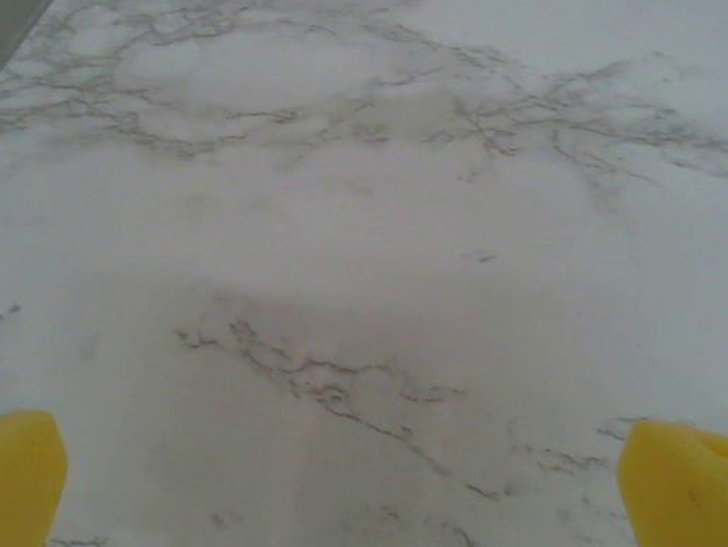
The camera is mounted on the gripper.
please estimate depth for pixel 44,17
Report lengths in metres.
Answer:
0.280 metres, roughly.
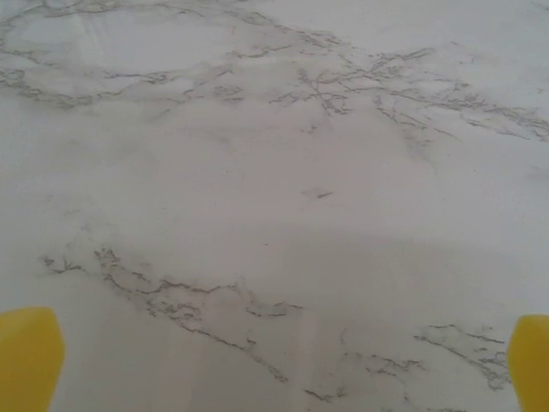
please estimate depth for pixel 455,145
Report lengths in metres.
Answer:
0.201 metres, roughly.
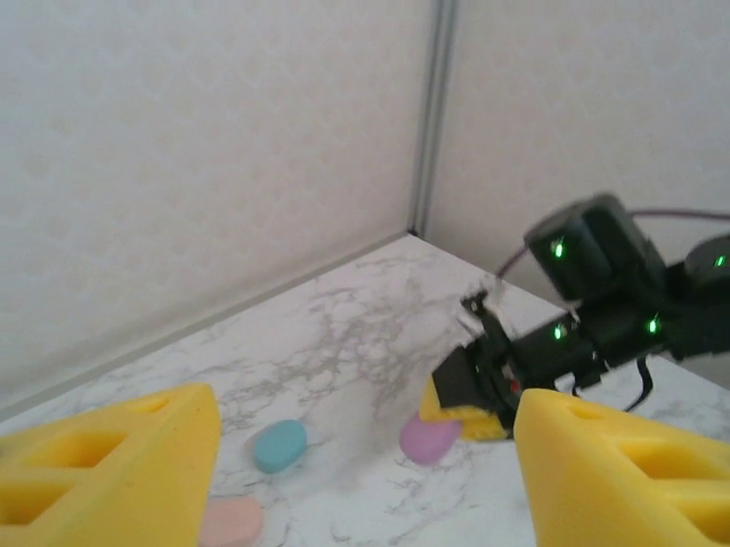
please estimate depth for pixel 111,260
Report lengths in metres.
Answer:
0.536 metres, roughly.
